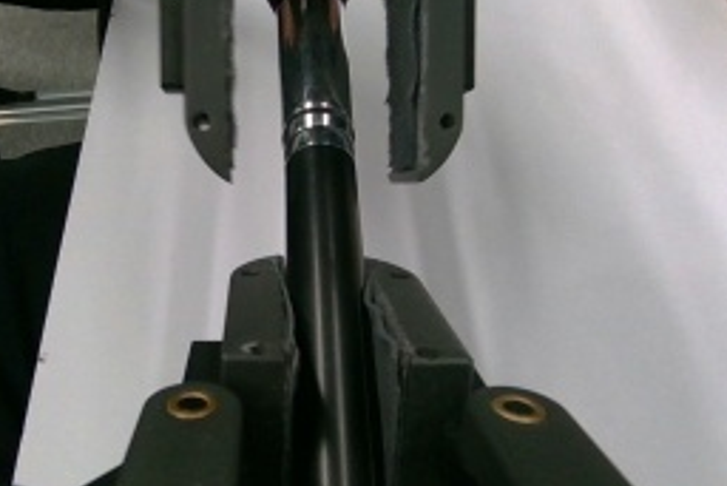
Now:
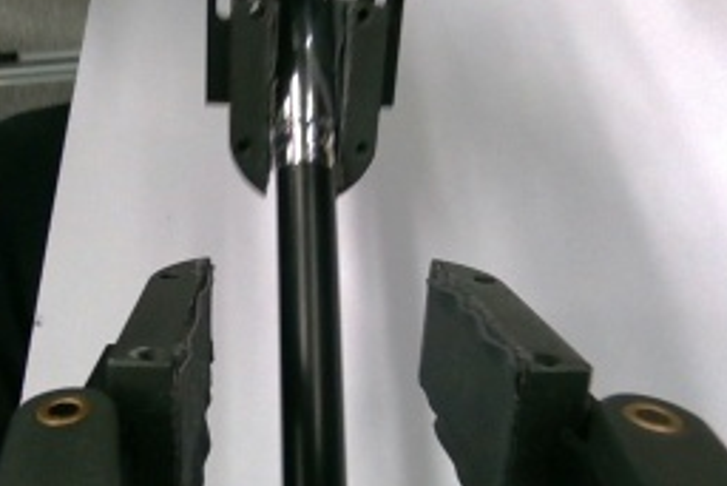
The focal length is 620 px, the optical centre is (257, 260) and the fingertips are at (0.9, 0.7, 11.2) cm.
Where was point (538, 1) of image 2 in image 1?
[534, 51]
